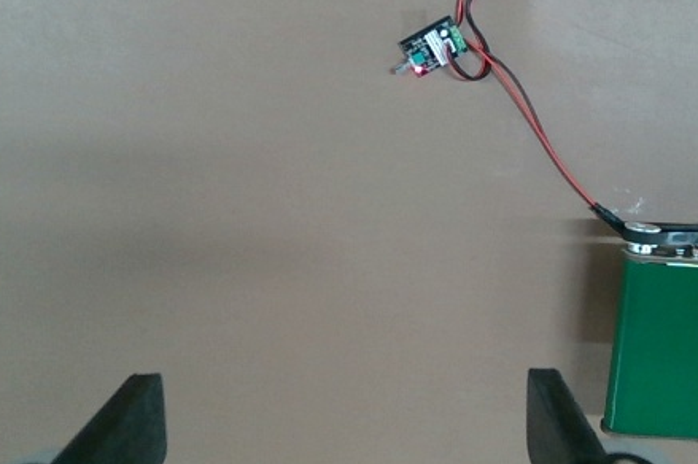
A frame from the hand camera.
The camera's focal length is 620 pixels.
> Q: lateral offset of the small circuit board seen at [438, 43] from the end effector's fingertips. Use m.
0.052 metres to the right
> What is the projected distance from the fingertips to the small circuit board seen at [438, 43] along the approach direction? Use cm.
Approximately 37.6 centimetres
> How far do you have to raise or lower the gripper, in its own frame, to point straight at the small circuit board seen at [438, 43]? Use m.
0.124 metres up
